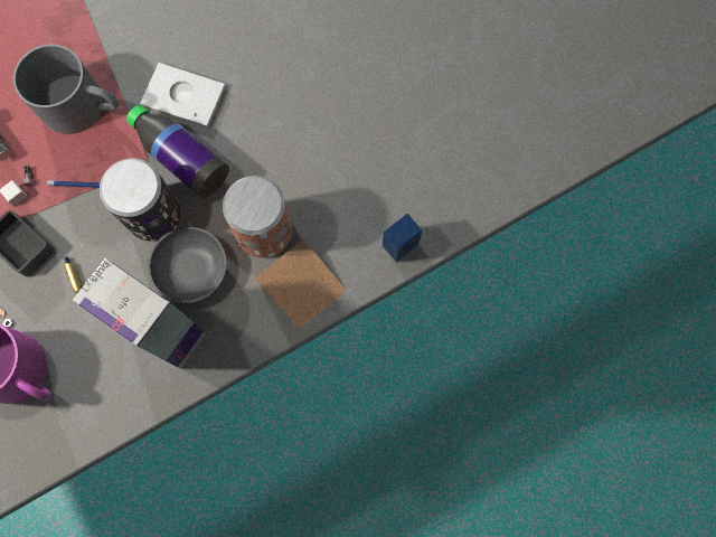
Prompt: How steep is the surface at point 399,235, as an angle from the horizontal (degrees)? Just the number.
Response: 0

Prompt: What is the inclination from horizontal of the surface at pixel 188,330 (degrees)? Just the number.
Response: 90

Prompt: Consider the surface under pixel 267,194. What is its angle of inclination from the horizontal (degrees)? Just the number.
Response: 0

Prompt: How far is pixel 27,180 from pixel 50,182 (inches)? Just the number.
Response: 1

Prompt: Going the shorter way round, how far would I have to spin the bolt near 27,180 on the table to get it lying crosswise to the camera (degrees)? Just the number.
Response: 80

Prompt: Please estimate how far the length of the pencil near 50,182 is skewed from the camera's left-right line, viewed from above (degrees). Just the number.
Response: 3

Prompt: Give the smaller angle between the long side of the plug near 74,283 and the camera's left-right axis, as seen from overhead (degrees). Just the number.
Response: 66

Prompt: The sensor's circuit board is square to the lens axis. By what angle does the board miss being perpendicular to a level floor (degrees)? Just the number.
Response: 76

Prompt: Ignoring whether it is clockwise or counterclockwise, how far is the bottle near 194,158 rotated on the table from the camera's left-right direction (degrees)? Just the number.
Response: 41

